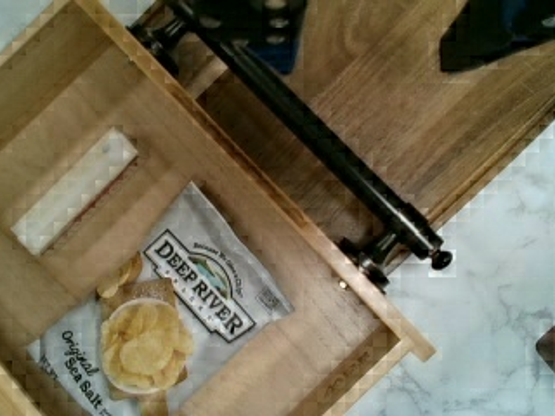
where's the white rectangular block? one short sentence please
the white block is in the open wooden drawer, next to the bag of chips.

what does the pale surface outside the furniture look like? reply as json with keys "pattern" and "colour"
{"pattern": "marbled", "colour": "white and grey"}

depth from camera for the handle @ (321, 144)
(in centimetres) A rough figure will do. Use a full sentence.
Relative to the camera, the handle @ (321, 144) sits at a depth of 38 cm.

Measure the handle @ (321, 144) to point (85, 240), straight line. (in centimetres) A rough figure will do. Use a full sentence.
The straight-line distance between the handle @ (321, 144) and point (85, 240) is 21 cm.

More than 26 cm between the camera and point (425, 196)? Write 1 for yes and 0 for no.
1

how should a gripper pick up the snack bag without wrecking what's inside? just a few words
pinch an edge gently, don't squeeze

What's the depth to point (44, 366) (centimetres)? A rough figure will do. Tell me briefly.
Point (44, 366) appears at a camera distance of 40 cm.

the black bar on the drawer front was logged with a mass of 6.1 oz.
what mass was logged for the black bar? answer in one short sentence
the black bar's logged mass is 6.1 oz.

